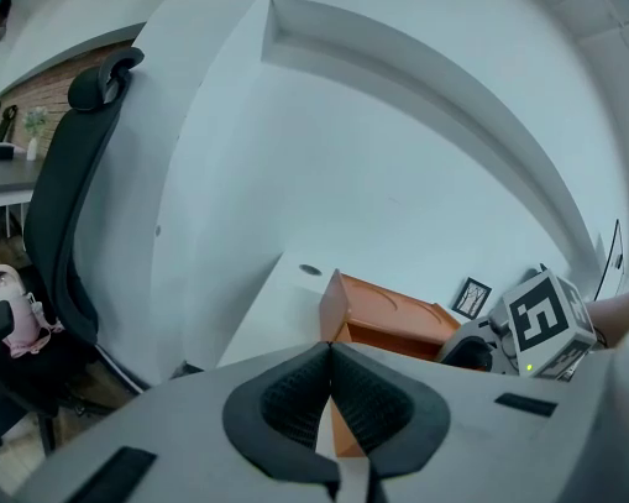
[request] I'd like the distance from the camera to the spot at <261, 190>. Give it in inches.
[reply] 27.4in
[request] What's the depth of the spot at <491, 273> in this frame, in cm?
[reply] 76.6cm
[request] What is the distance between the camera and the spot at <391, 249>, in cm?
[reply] 74.1cm
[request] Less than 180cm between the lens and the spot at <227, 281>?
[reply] yes
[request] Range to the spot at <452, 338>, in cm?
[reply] 20.4cm
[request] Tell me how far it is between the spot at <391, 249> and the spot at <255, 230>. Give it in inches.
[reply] 22.1in
